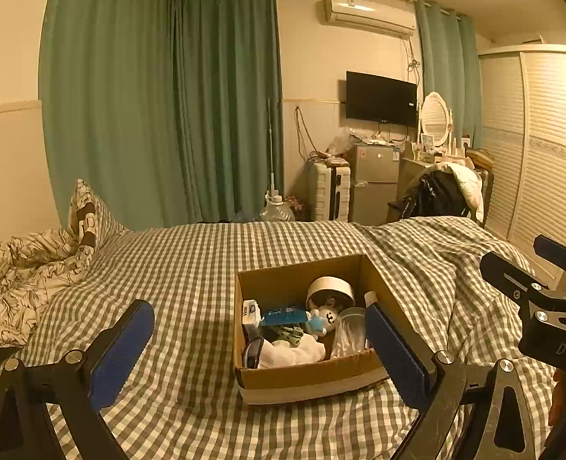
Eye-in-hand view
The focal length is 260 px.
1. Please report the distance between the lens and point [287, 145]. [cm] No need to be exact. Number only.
220
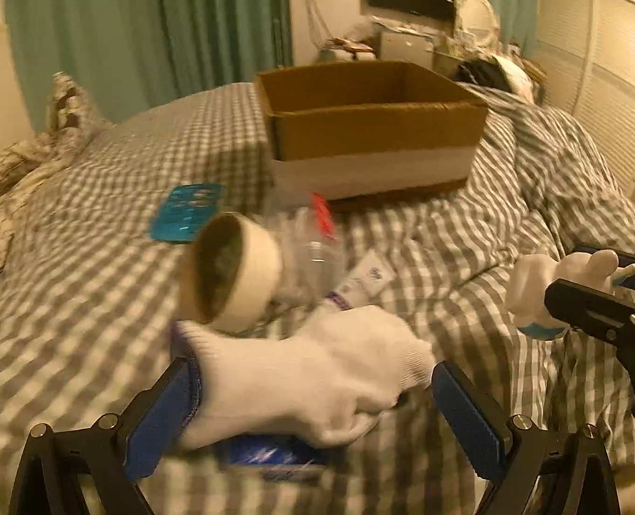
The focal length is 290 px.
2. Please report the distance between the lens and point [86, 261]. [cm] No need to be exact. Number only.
17
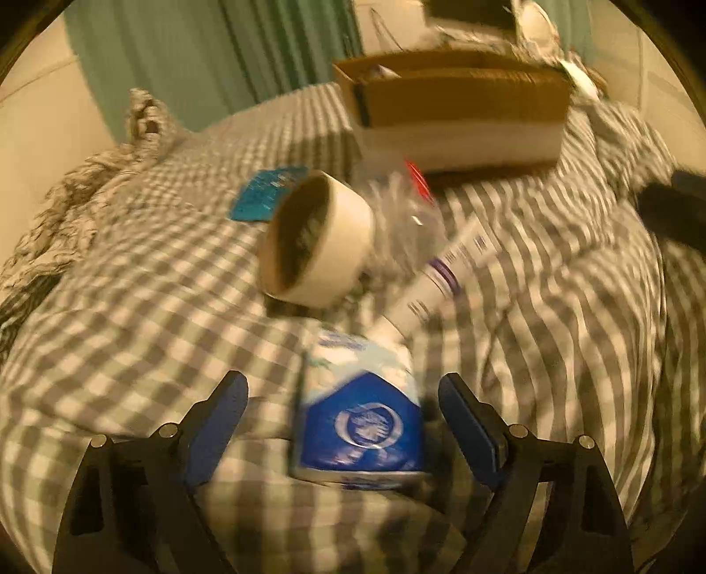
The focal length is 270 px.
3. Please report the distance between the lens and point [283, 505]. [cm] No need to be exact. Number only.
7
